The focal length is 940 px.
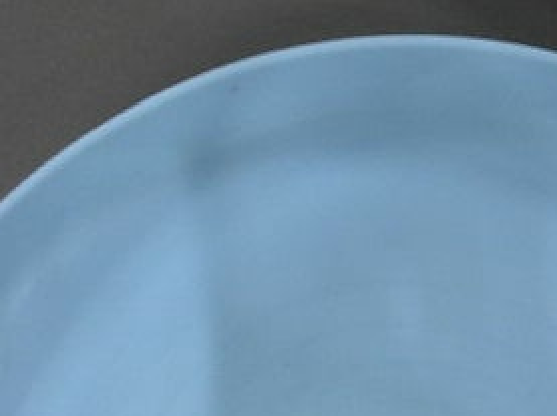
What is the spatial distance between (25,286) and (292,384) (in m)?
0.048

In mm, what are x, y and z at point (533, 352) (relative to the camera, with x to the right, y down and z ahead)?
(44, 25, 163)

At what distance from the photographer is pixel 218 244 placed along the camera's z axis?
160mm

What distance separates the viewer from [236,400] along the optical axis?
16.4 centimetres

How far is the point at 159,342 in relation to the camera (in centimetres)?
16.2

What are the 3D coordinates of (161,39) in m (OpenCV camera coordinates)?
(-0.020, -0.029, 0.162)

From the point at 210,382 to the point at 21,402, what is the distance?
0.103 feet

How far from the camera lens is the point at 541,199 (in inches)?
6.26

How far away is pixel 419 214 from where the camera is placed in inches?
6.32

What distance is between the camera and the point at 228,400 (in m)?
0.164

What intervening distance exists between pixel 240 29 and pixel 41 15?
1.35 inches

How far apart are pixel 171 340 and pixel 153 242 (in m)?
0.017

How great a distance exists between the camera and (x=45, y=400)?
0.162 m

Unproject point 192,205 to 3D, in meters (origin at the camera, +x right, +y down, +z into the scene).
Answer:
(-0.014, 0.000, 0.158)

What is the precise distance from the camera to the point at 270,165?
0.157 meters

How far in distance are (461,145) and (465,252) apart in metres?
0.019

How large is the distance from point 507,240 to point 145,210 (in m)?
0.062

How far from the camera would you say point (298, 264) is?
0.161 metres
